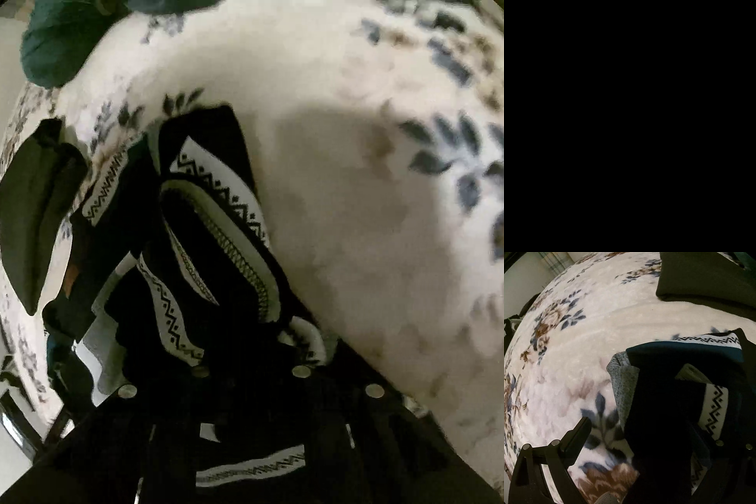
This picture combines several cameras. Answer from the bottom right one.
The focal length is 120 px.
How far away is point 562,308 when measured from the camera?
23.6 cm

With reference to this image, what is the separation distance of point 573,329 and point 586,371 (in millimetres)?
101

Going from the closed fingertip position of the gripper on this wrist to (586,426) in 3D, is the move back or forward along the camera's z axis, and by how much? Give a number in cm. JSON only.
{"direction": "back", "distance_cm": 3.0}

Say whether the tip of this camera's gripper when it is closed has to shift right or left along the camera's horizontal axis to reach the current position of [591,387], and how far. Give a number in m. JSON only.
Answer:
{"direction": "left", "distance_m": 0.058}

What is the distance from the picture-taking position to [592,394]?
0.489 ft

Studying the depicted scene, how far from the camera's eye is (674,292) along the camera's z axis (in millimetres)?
153

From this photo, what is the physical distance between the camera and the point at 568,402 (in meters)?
0.155

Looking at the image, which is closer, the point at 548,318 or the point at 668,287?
the point at 668,287

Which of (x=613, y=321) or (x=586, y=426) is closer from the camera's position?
(x=586, y=426)

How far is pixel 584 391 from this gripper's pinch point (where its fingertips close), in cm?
7.6

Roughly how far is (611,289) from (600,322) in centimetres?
10.6

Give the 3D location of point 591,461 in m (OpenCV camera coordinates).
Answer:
(-0.053, 0.110, 0.124)

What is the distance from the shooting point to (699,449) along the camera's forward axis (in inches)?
2.60

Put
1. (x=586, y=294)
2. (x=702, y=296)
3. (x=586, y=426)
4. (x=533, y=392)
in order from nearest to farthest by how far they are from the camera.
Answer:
(x=586, y=426) < (x=702, y=296) < (x=533, y=392) < (x=586, y=294)

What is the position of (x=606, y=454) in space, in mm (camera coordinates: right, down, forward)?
(-30, 95, 124)

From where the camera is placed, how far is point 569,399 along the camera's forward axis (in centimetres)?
15.6

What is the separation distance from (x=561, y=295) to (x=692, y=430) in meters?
0.462

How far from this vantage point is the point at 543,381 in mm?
181

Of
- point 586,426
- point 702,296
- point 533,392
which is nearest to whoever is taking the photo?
point 586,426

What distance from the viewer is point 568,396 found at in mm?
157

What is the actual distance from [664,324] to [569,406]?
182mm

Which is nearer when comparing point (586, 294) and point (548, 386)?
point (548, 386)

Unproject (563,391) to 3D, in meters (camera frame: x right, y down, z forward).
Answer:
(-0.102, 0.019, 0.162)

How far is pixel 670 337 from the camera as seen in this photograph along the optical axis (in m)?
0.147

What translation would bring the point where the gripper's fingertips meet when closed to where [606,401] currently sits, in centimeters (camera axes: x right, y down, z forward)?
(-3.5, -1.2, 1.4)

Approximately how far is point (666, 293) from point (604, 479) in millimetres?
301
